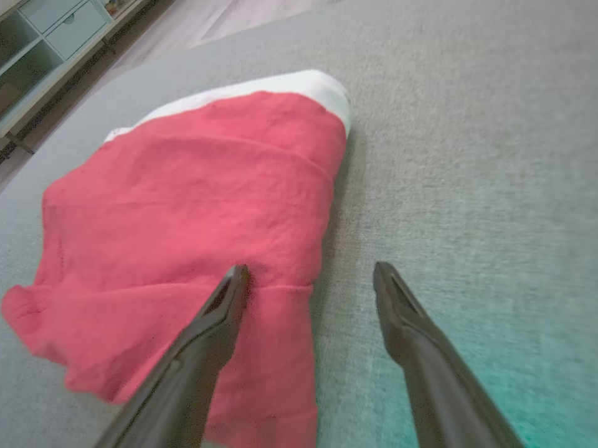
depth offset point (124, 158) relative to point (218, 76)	-14.5 cm
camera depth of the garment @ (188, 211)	13.0 cm
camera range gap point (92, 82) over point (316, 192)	191.9 cm
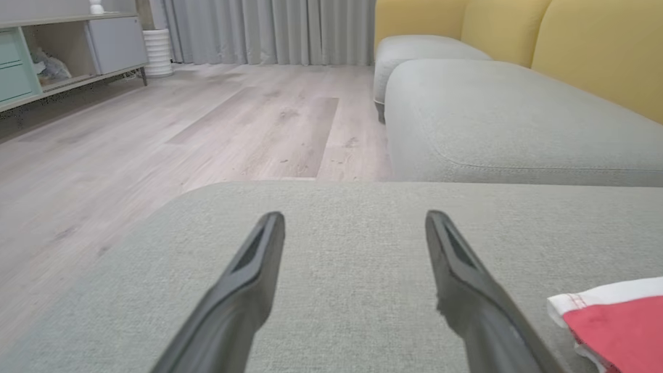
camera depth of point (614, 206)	35.0 cm
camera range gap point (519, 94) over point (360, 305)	61.3 cm
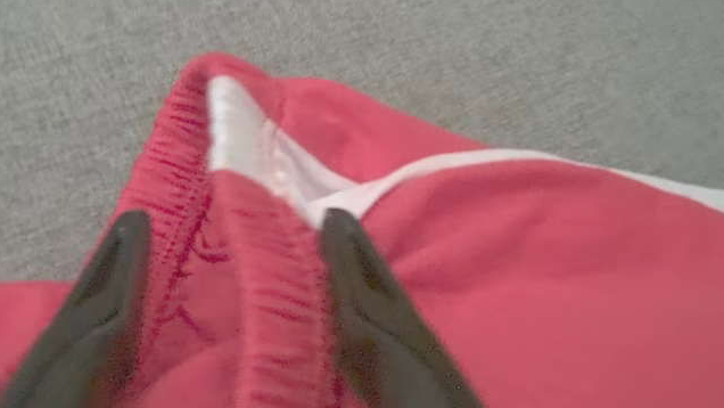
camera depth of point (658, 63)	19.8 cm
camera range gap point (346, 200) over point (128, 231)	2.5 cm
